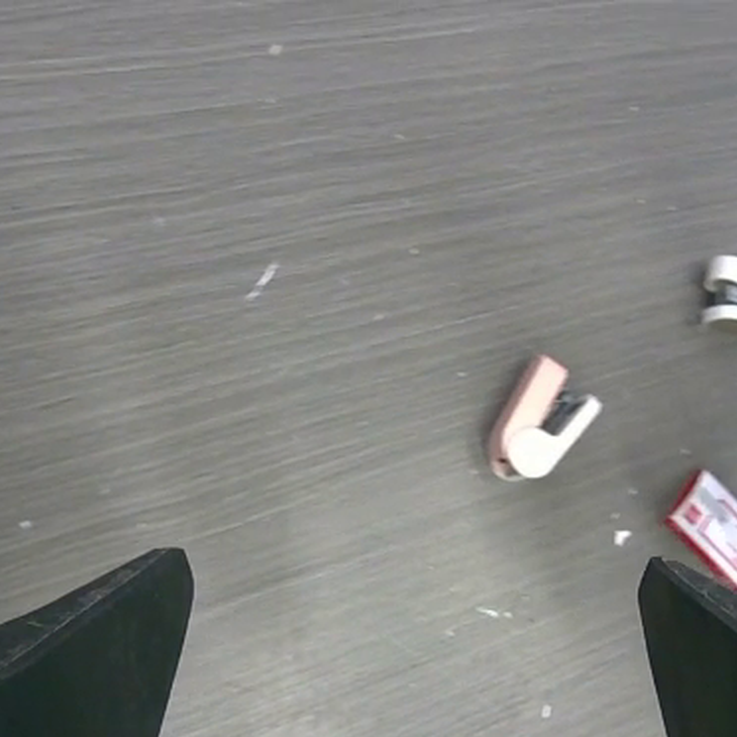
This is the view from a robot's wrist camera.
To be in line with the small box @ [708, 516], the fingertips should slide 17 cm to the right.
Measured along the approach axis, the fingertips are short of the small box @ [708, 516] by 19 cm.
